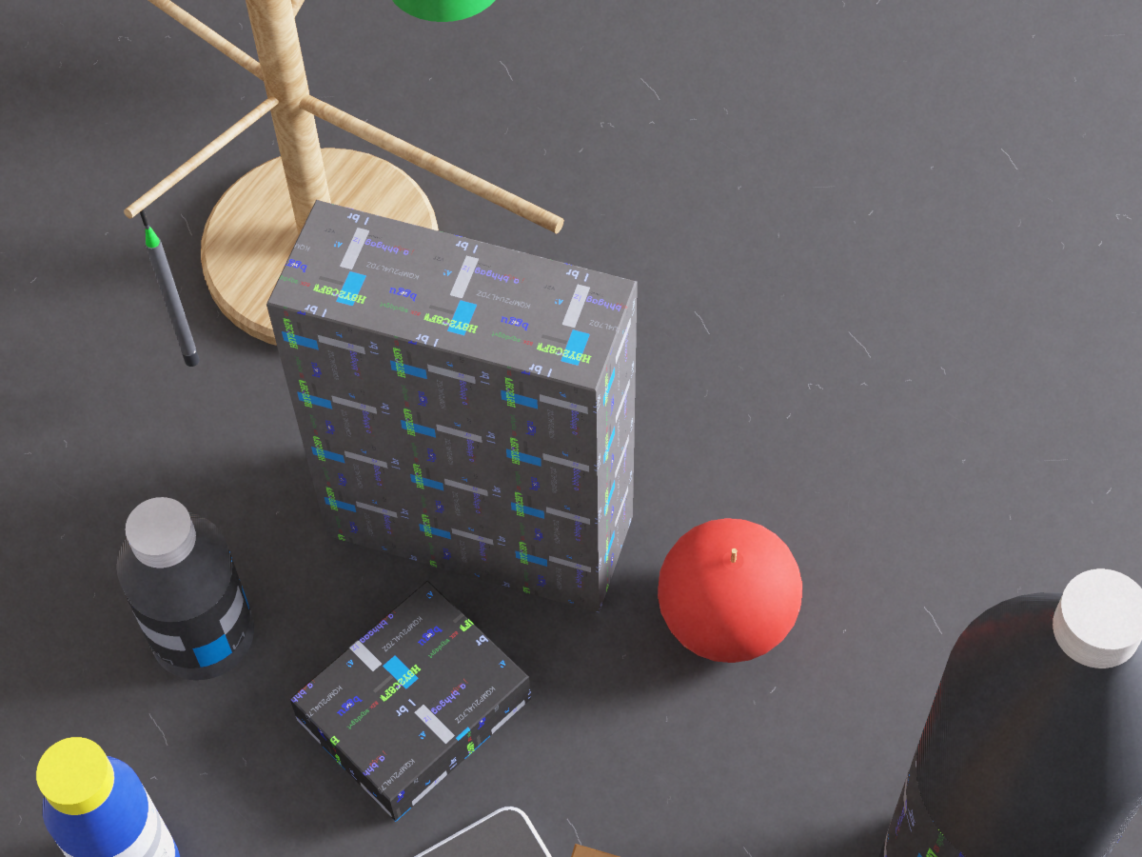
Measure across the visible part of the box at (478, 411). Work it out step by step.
Physical span ≈ 17.7 cm
Endpoints: (281, 361), (633, 451)
Span in pixels = √((633 - 281)² + (451 - 361)²) = 363 px
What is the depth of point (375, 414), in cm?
92.5
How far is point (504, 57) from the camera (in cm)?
121.9
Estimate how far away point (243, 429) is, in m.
1.091
